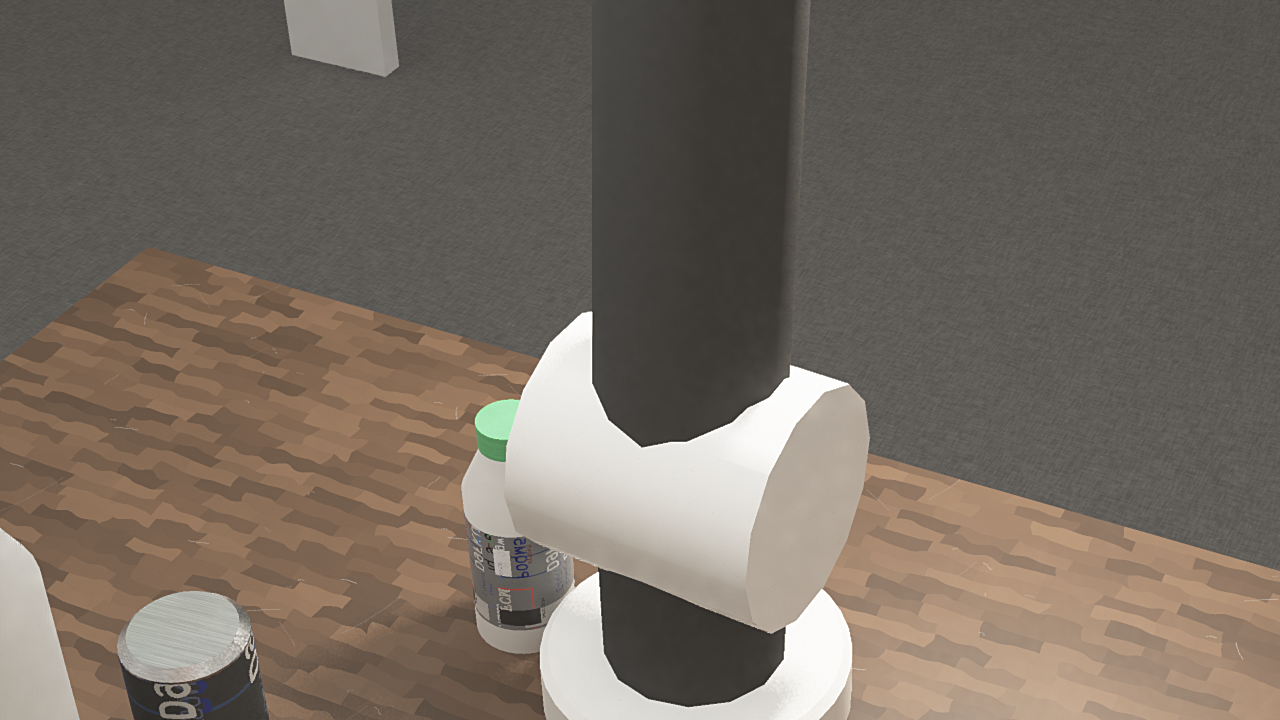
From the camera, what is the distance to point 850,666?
3.238 feet

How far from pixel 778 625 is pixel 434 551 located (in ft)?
0.83

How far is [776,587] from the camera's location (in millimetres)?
906

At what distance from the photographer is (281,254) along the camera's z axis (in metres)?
2.87

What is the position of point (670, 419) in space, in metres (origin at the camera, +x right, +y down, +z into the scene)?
(0.012, 0.024, 0.880)

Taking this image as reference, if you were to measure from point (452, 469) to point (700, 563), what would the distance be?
308 millimetres

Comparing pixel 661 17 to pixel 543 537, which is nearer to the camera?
pixel 661 17

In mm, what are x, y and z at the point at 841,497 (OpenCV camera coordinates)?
(86, 59, 941)

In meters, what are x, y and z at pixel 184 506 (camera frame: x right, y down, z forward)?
(-0.239, 0.077, 1.149)

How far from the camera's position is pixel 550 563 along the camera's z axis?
3.351 ft

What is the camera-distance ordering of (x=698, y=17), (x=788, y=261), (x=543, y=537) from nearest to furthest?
1. (x=698, y=17)
2. (x=788, y=261)
3. (x=543, y=537)

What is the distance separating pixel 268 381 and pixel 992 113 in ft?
6.61

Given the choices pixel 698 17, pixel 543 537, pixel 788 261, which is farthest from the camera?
pixel 543 537

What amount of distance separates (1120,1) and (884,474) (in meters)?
2.37

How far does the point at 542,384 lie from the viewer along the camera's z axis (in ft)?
3.01

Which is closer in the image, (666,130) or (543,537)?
(666,130)

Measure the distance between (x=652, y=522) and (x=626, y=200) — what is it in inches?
5.39

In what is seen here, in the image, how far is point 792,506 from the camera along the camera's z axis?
0.90m

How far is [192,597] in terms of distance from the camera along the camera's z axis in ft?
2.91

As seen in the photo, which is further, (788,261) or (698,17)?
(788,261)

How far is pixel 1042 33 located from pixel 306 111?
1.10 meters

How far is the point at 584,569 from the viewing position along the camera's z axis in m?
1.09

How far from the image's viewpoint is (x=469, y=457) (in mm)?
1173
